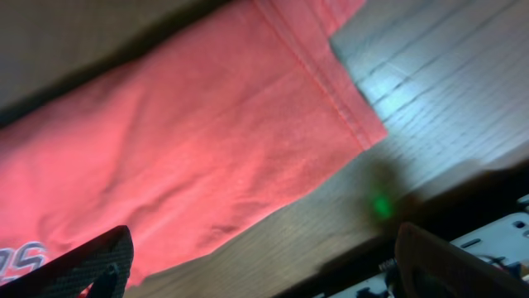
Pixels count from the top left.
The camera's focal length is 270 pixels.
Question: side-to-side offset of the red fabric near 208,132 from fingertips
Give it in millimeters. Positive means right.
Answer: -36

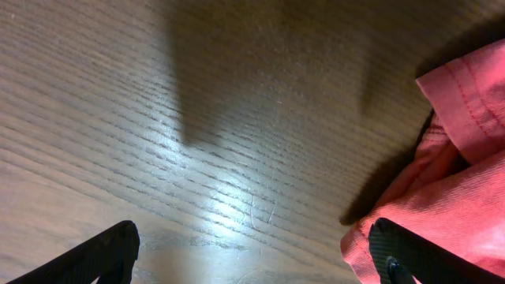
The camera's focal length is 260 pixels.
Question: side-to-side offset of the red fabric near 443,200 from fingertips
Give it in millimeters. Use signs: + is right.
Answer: +87

